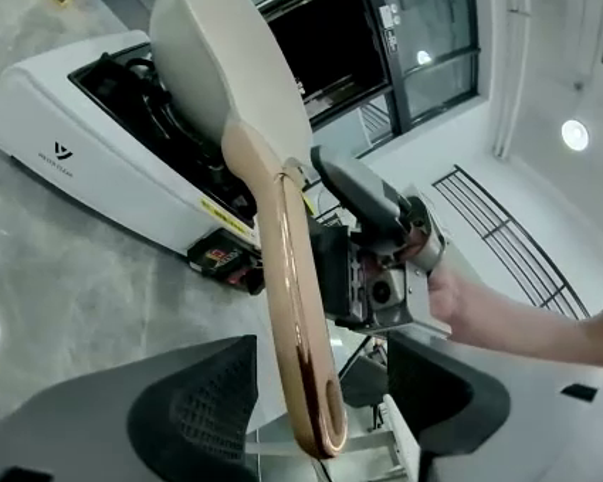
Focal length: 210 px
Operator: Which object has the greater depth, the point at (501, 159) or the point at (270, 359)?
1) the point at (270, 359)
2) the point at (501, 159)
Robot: 2
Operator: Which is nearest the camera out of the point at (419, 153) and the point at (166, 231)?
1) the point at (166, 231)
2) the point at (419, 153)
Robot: 1
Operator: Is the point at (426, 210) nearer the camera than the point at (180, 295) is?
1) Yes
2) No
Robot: 1
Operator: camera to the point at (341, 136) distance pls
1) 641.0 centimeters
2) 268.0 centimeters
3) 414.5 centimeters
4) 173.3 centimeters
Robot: 2
